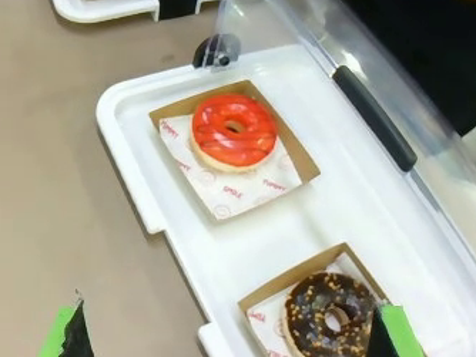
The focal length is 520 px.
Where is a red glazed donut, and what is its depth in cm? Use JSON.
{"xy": [235, 134], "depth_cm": 52.8}
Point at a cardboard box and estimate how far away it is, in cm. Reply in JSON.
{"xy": [339, 252], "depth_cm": 47.4}
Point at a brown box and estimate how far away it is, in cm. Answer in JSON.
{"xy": [290, 278], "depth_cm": 45.5}
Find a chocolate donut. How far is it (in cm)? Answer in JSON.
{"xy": [324, 295], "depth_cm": 44.7}
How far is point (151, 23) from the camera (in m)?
0.651
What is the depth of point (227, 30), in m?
0.541
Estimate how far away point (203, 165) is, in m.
0.532
